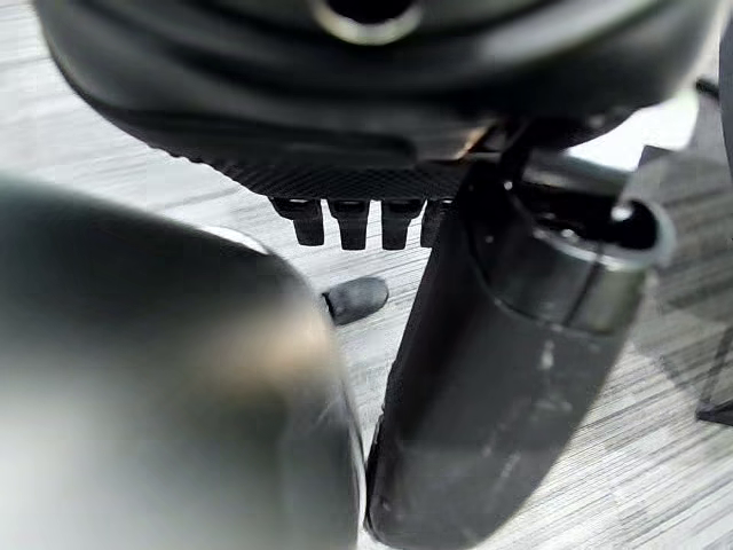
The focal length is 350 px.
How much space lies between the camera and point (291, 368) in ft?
0.399

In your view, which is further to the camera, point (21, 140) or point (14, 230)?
point (21, 140)

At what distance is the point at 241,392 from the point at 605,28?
0.110 m

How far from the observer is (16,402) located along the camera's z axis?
0.094 metres

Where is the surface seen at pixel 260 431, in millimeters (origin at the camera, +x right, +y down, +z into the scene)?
(-35, 40, 98)

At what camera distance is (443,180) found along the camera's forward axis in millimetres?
66

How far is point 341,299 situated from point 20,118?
0.580m

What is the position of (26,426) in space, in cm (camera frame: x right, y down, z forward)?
(-9.6, 3.8, 9.2)

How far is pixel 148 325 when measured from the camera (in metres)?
0.101

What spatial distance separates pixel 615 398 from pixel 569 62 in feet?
2.547

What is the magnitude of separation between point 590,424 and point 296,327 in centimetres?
68.6

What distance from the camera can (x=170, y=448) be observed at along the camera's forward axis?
0.081 m

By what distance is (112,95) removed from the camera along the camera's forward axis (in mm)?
49

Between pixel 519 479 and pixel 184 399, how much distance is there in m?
0.083

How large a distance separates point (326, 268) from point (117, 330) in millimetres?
495

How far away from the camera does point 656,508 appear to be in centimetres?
64.6

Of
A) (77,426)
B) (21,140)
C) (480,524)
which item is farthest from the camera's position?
(21,140)

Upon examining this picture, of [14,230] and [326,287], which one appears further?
[326,287]

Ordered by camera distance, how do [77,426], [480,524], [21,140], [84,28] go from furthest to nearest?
1. [21,140]
2. [77,426]
3. [480,524]
4. [84,28]

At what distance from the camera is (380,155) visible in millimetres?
53

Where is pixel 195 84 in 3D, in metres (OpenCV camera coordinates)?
(-0.023, -0.025, 0.043)

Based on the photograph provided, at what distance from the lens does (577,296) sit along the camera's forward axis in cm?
4.1
